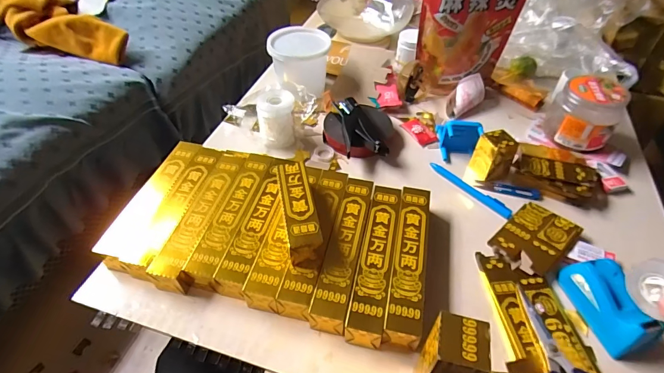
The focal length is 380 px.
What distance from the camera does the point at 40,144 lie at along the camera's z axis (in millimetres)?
856

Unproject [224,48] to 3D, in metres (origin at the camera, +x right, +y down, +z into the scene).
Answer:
(-0.388, -0.496, 1.352)

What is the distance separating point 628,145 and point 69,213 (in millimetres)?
1277

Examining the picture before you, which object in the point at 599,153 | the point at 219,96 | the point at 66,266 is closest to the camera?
the point at 599,153

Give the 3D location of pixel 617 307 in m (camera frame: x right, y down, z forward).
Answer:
(0.344, 0.146, 0.453)

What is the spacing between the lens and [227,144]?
2.290 ft

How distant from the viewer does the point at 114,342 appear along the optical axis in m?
0.98

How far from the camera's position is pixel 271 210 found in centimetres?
55.2

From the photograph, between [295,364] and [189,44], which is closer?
[295,364]

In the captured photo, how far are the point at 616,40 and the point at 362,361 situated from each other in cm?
114.8

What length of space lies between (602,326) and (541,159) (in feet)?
0.90

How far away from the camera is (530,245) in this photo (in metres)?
0.55

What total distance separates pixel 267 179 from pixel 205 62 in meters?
0.86

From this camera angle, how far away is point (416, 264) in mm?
491

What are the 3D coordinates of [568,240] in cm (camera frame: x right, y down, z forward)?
(34.1, 7.8, 54.2)

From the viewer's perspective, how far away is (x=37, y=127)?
863 millimetres

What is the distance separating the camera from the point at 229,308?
1.618ft

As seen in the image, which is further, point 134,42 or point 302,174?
point 134,42

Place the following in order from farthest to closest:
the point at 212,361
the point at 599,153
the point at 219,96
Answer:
1. the point at 219,96
2. the point at 599,153
3. the point at 212,361

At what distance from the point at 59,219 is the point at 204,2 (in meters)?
0.87

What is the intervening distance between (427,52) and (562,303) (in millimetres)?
523

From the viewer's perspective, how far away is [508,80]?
0.87m

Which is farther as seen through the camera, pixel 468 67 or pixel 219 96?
pixel 219 96
